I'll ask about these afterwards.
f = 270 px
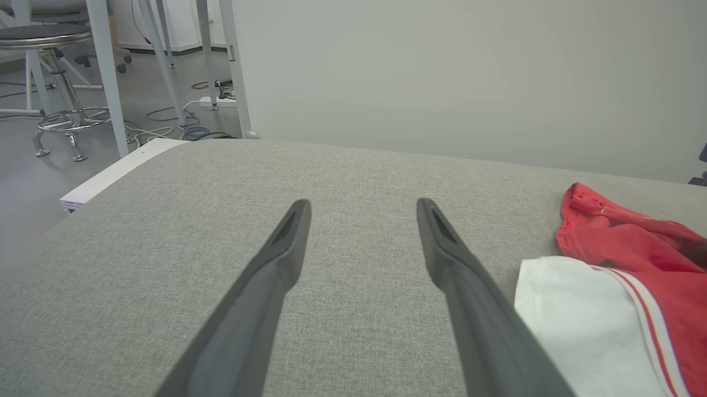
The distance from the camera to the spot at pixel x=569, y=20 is 0.475m.
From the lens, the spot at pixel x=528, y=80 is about 0.547m away.
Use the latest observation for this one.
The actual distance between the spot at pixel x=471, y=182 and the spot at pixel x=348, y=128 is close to 0.386m.
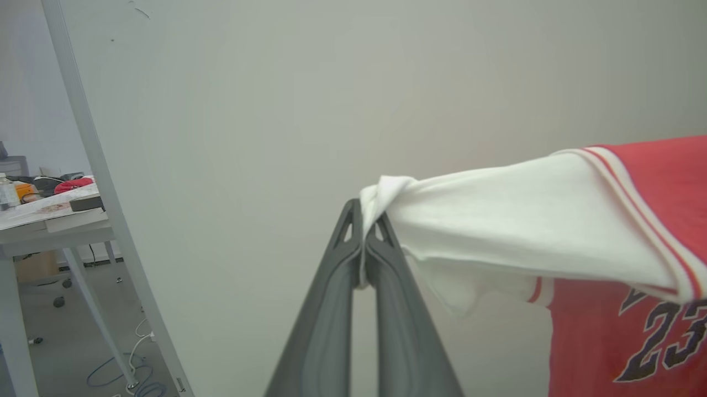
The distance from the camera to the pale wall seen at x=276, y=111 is 0.372m.
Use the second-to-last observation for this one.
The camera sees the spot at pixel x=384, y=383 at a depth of 0.168m.
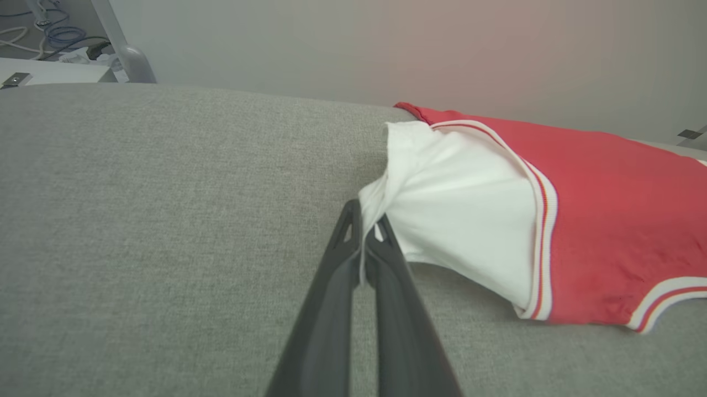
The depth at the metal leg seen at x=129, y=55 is 0.432m.
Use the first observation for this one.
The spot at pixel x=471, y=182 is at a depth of 0.363m.
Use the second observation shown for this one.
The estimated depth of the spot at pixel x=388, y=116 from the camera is 0.382m.
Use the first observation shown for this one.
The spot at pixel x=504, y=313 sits 0.060m from the camera.
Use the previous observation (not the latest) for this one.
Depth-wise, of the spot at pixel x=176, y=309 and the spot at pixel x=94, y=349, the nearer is the spot at pixel x=176, y=309.
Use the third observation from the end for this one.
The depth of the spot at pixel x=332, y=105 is 0.649m.
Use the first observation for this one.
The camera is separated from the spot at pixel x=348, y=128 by 0.678m.
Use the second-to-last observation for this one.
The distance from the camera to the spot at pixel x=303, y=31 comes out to 0.347m.
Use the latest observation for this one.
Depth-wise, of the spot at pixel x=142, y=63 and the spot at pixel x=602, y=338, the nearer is the spot at pixel x=602, y=338.
